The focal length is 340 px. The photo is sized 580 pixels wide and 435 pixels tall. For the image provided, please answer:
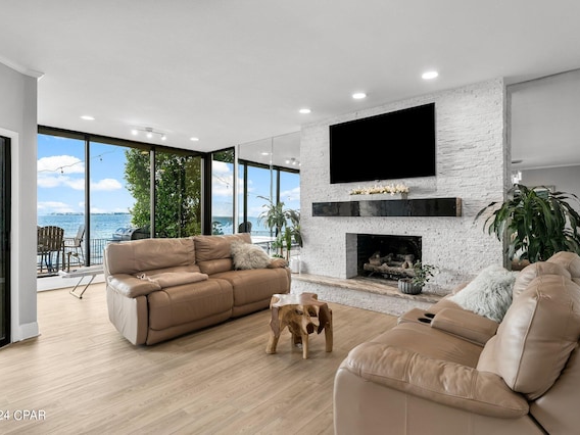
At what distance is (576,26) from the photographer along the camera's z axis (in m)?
2.58

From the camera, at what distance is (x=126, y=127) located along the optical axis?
18.7 ft

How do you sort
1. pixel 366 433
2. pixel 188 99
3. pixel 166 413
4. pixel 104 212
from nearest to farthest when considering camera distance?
pixel 366 433
pixel 166 413
pixel 188 99
pixel 104 212

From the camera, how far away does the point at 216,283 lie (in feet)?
12.4

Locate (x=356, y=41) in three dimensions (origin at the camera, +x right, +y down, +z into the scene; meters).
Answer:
(0.57, -1.49, 2.89)

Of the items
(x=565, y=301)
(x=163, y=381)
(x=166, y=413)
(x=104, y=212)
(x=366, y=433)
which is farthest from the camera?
(x=104, y=212)

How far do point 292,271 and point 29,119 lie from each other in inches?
152

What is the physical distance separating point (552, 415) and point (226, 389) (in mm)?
1917

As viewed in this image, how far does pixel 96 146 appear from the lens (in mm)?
6314

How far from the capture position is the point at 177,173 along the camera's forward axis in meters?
7.61

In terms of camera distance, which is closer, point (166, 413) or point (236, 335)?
point (166, 413)

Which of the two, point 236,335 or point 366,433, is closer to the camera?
point 366,433

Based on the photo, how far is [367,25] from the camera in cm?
264

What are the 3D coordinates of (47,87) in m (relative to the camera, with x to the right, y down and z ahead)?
(-2.75, -1.48, 3.97)

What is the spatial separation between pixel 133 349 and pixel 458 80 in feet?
13.9

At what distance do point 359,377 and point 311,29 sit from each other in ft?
8.26

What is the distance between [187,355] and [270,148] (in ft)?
14.4

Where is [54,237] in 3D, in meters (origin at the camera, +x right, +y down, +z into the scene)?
(-3.94, 0.33, 5.87)

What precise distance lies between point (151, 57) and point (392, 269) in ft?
12.5

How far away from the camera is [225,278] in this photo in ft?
13.3

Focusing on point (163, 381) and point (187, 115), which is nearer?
point (163, 381)

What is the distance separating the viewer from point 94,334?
355cm

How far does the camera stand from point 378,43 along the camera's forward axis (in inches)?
115
